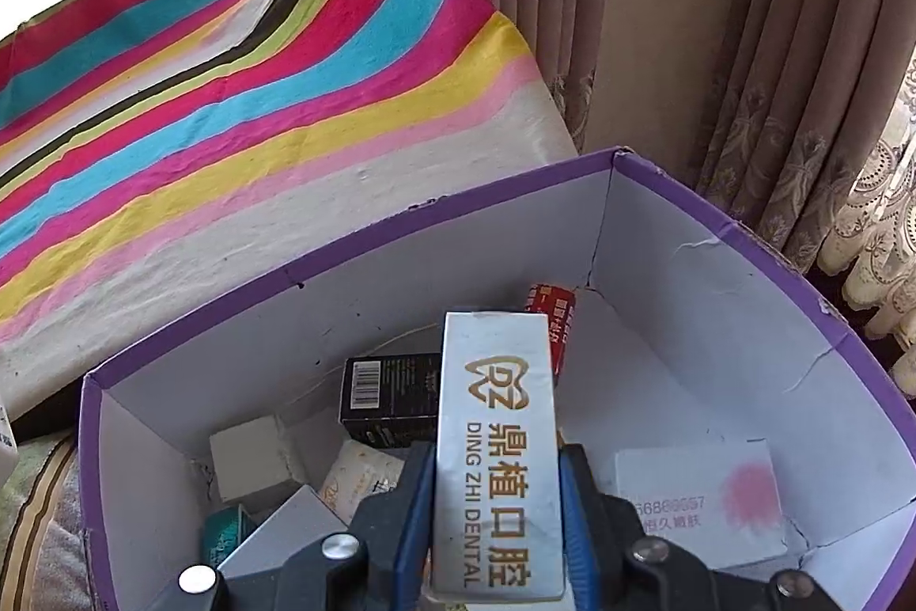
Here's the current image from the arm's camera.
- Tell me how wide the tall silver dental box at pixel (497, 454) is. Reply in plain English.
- The physical width of the tall silver dental box at pixel (497, 454) comes out to 27 millimeters.
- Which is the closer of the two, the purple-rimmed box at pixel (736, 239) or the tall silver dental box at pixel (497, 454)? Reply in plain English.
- Depth-wise, of the purple-rimmed box at pixel (736, 239) and the tall silver dental box at pixel (497, 454), the nearer is the tall silver dental box.
